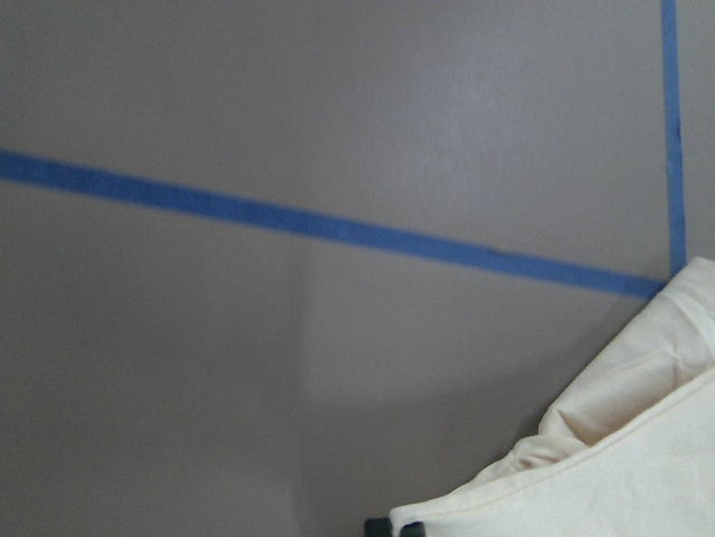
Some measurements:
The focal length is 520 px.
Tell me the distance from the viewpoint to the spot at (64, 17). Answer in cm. The spot at (64, 17) sits about 20.4 cm away.
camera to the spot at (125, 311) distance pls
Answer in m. 0.186 m.
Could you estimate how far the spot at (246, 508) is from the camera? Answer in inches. Roughly 7.2 in from the viewpoint.
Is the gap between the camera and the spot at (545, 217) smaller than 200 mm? no
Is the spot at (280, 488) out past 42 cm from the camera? no
